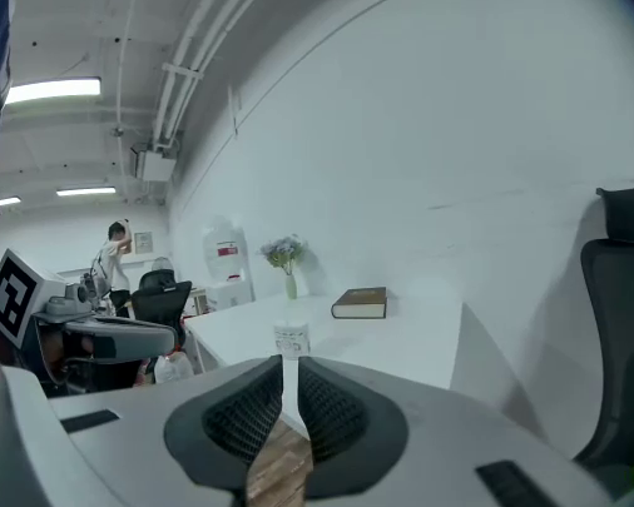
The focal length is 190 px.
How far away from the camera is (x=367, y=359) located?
1.132ft

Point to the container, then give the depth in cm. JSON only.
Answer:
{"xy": [291, 341], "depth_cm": 36.0}

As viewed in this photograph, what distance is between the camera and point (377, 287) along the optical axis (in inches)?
31.30

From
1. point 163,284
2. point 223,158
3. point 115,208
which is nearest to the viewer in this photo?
point 163,284

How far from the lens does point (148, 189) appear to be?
3.71 metres

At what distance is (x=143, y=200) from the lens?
12.838ft

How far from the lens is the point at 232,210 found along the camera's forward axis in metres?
1.63

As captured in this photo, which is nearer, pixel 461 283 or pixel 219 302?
pixel 461 283

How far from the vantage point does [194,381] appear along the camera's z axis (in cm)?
6.0

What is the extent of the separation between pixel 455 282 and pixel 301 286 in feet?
2.52

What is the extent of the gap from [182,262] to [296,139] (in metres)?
3.89

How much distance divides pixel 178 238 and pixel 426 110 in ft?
15.26

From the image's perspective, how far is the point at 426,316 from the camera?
0.52 meters

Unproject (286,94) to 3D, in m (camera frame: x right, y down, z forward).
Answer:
(-0.165, -1.055, 1.038)

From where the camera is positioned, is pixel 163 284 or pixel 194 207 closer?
pixel 163 284

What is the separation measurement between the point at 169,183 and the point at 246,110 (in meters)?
3.94

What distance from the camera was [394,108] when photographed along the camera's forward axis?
662mm

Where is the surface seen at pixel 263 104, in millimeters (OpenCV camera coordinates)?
(-365, -1146, 1199)
